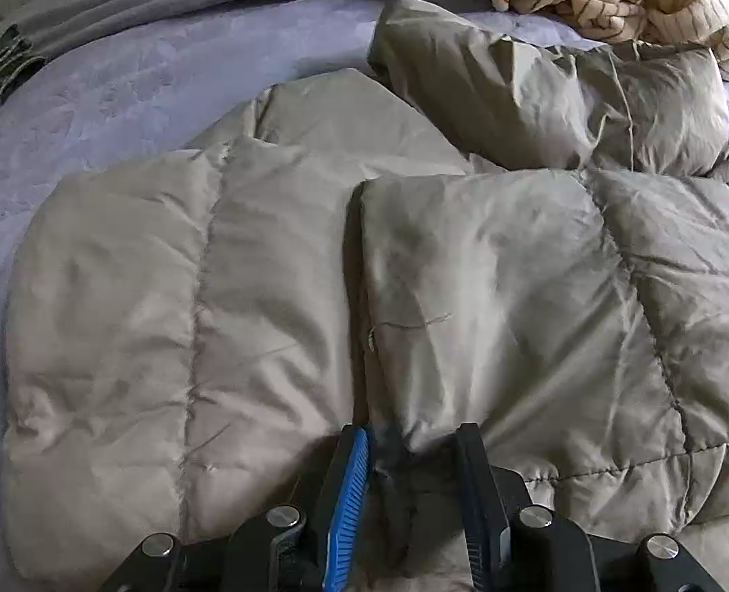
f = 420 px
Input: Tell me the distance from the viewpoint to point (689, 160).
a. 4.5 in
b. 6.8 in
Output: b
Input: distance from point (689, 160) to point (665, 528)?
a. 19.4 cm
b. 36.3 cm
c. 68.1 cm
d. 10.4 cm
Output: a
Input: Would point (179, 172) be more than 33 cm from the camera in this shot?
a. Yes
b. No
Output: b
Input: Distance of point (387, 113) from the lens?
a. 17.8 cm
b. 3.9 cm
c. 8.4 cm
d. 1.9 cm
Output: a
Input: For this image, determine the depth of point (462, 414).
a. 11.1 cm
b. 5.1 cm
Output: a
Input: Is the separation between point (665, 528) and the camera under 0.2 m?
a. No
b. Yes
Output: b
